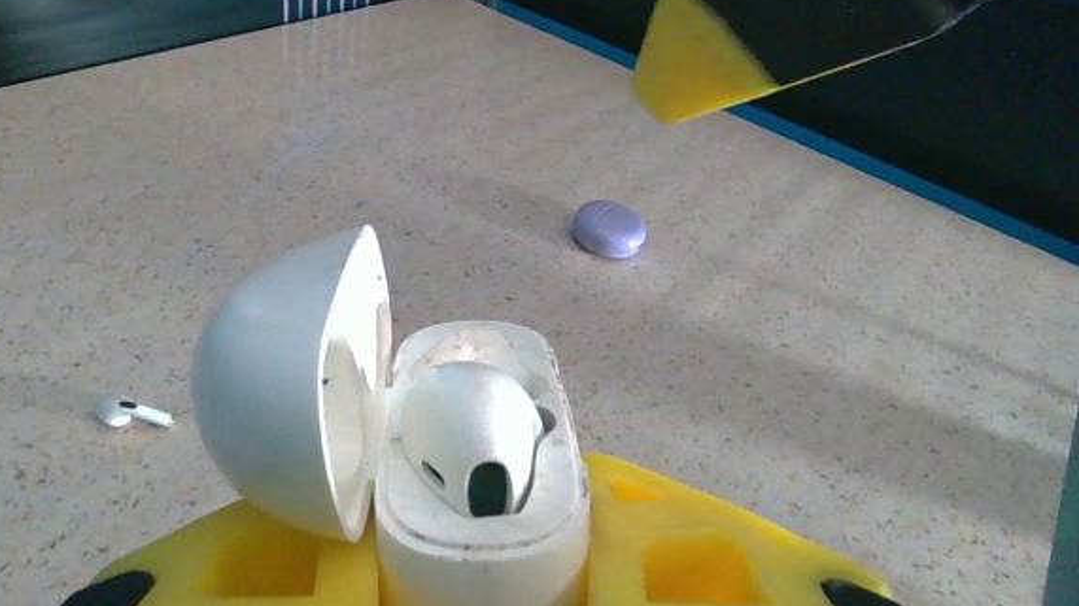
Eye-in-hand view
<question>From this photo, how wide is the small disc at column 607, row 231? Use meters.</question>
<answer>The small disc at column 607, row 231 measures 0.050 m across.</answer>
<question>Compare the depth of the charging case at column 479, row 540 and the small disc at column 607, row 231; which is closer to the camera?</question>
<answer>Comparing how far the charging case at column 479, row 540 and the small disc at column 607, row 231 are from the camera, the nearer is the charging case.</answer>
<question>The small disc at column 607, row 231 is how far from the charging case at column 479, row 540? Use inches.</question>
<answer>The charging case at column 479, row 540 and the small disc at column 607, row 231 sit about 17.1 in from each other.</answer>
